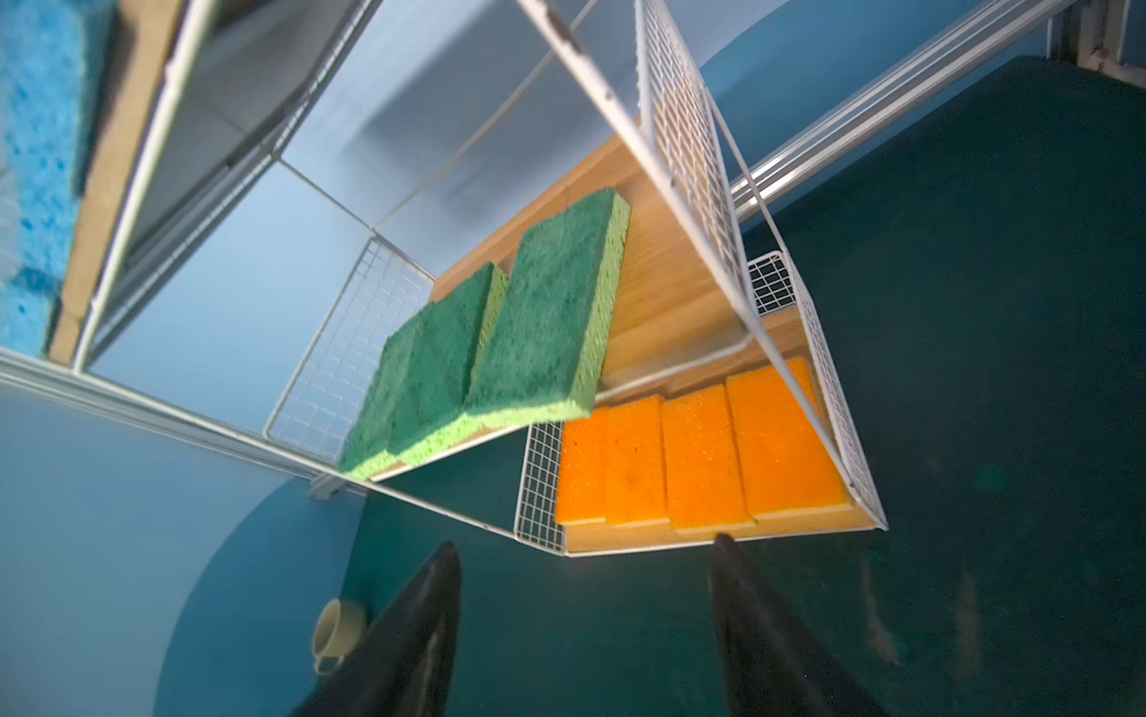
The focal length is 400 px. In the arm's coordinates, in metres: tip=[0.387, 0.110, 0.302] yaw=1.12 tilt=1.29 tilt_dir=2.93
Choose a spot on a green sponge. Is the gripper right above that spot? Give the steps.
Green sponge: at (539, 374)
Going straight down, the gripper lands at: (863, 674)
Gap right in the image: about -0.039 m
Gap up in the image: about 0.085 m
Image right, in the arm's axes = (cos(yaw), sin(yaw)) = (cos(1.12), sin(1.12)) = (0.436, 0.900)
Image up, in the arm's axes = (-sin(yaw), cos(yaw)) = (-0.900, 0.436)
Move = gap right * image right + gap up * image up = -0.039 * (0.436, 0.900) + 0.085 * (-0.900, 0.436) = (-0.094, 0.002) m
Goal = tip + move = (0.387, 0.110) + (-0.094, 0.002) = (0.293, 0.112) m
Distance to move = sqrt((-0.094)^2 + 0.002^2) = 0.094 m
Lined up (within 0.02 m)? 0.094 >= 0.02, so no
